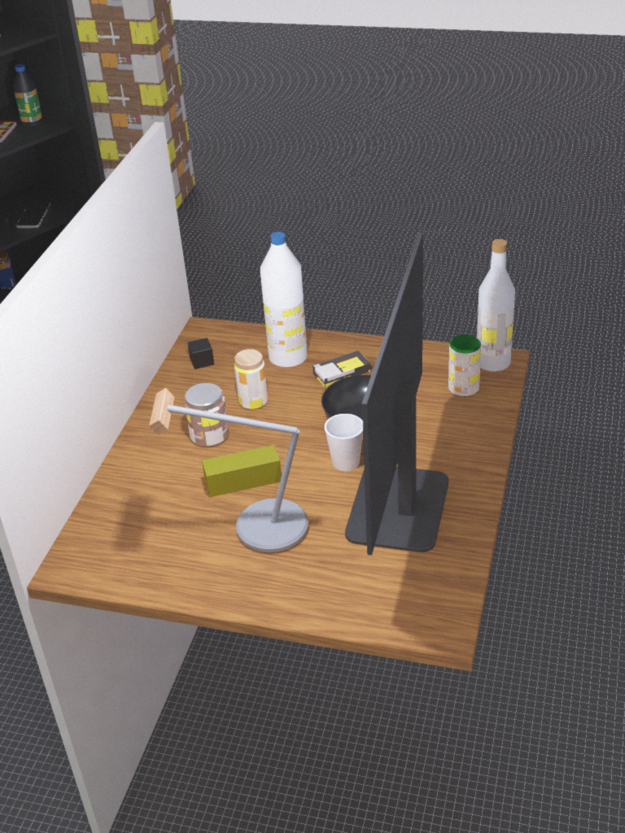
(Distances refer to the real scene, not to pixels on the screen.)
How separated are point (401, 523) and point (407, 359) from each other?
1.018 ft

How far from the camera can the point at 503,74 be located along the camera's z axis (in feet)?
19.351

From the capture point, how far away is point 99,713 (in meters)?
2.451

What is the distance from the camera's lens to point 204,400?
7.448 feet

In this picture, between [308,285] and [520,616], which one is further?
[308,285]

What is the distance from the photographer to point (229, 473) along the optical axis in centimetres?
218.5

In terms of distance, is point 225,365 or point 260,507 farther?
point 225,365

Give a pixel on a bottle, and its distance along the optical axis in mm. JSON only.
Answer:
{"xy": [283, 304], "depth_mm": 2432}

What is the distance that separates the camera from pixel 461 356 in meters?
2.345

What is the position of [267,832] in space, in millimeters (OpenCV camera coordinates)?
(-103, 947, 2563)

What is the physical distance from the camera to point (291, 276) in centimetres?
239.7

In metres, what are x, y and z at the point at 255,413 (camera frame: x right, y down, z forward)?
(-0.123, -0.006, 2.409)

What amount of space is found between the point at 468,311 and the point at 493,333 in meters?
1.785

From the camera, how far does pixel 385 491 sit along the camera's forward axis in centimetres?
194.7

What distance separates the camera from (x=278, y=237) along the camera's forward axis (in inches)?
93.31

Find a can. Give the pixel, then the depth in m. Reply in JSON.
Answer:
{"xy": [464, 365], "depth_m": 2.357}

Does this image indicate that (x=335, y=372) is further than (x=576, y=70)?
No

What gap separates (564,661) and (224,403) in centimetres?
121.3

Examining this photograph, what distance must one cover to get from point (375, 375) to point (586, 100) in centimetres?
432.4
